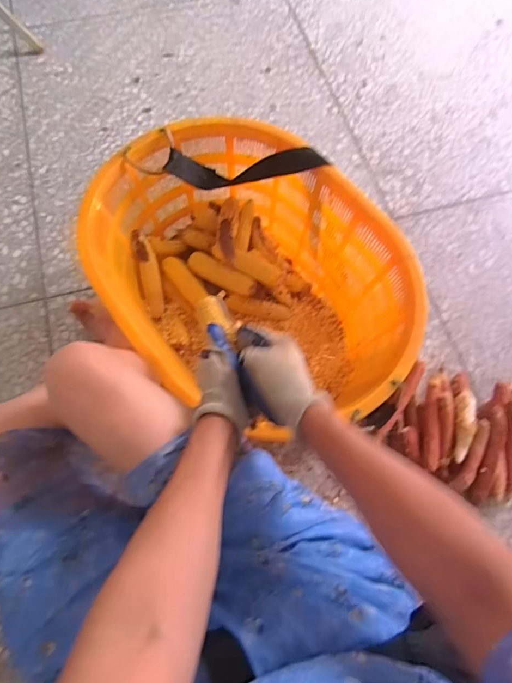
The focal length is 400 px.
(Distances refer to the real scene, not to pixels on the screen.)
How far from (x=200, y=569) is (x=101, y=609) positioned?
0.074 m

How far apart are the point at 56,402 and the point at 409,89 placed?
1.440m

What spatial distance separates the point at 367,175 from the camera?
1180mm

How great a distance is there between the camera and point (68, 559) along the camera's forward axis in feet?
1.431

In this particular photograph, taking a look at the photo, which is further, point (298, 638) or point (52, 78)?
point (52, 78)

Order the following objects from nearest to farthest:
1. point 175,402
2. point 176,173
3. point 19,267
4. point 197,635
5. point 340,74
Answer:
1. point 197,635
2. point 175,402
3. point 176,173
4. point 19,267
5. point 340,74

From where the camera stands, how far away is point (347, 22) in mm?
1444

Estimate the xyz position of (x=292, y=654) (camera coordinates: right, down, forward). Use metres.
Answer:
(0.030, 0.255, 0.325)

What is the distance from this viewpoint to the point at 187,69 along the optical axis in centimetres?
135.4

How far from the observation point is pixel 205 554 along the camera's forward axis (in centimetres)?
32.3

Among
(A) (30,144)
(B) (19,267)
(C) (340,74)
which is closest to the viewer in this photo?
(B) (19,267)

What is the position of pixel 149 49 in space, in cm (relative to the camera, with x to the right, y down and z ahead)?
(-36.5, -100.2, 139.5)

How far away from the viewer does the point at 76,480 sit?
53.3cm

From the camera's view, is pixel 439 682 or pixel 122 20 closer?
pixel 439 682

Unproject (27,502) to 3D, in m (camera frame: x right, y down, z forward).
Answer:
(-0.262, 0.185, 0.460)

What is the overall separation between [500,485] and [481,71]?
132.8 cm

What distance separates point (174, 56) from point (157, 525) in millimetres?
1544

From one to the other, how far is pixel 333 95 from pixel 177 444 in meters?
1.306

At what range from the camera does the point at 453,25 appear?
4.841ft

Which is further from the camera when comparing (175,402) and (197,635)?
(175,402)

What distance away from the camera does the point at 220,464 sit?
0.387 metres

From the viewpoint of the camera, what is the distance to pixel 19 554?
434 millimetres

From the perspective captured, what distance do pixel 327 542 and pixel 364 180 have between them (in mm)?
1046
